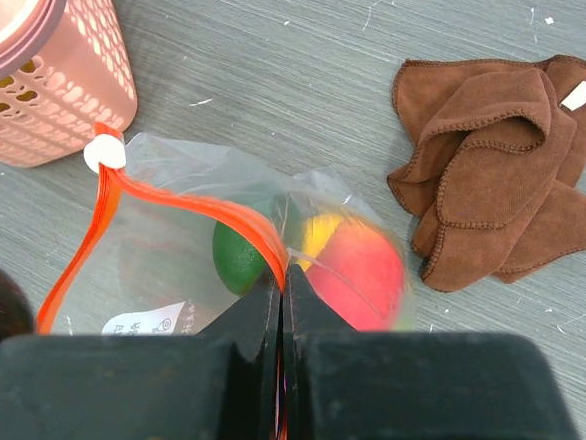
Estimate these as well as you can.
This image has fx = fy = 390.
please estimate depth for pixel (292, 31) Close to 411 millimeters.
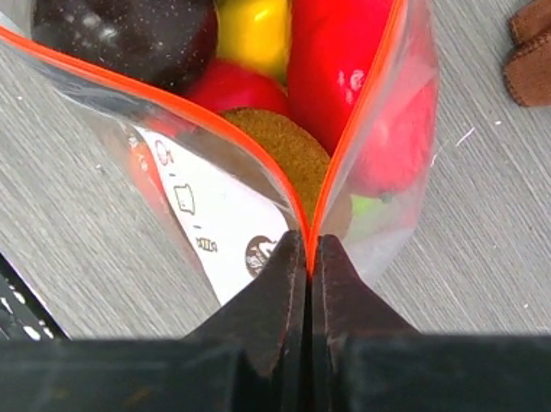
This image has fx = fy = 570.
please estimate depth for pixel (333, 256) Close to 122 millimeters.
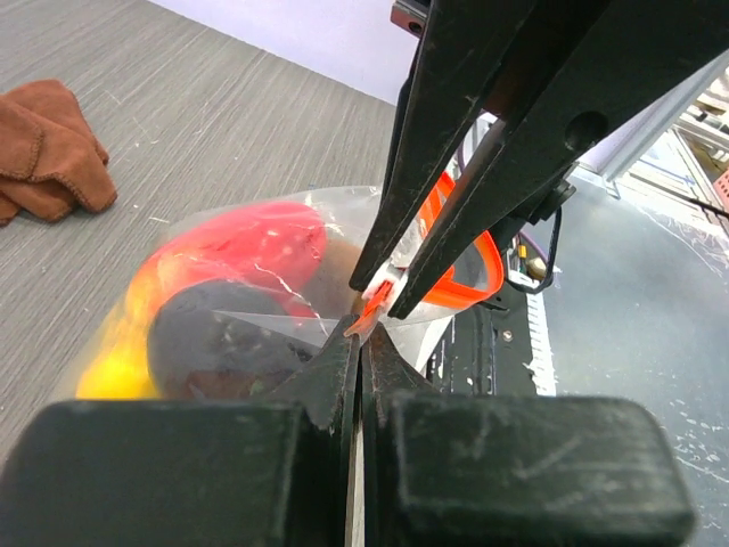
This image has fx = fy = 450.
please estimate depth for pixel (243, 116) Close to 534 millimeters.
